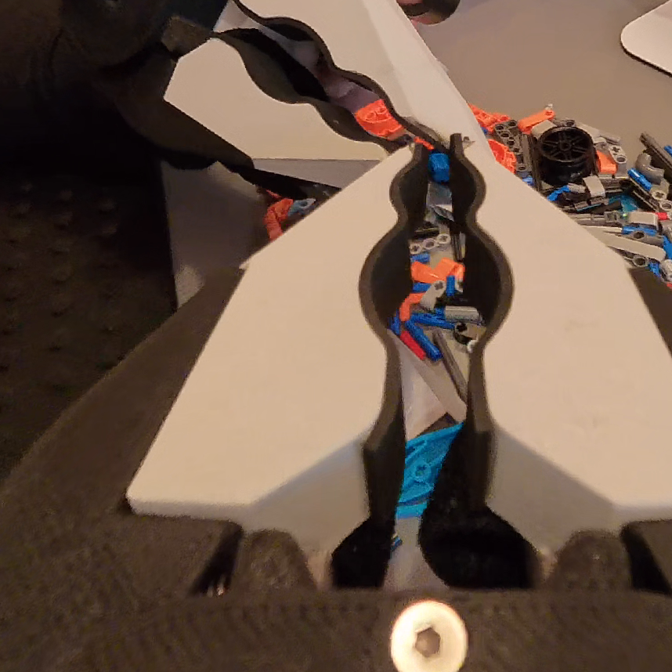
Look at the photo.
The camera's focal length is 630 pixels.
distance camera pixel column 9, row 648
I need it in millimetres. 64 mm
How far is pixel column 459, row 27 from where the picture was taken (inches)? 17.1 in
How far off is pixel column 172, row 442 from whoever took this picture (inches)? 3.0 in
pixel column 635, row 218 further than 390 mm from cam No
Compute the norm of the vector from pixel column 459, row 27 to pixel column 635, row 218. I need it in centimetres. 23.4 cm
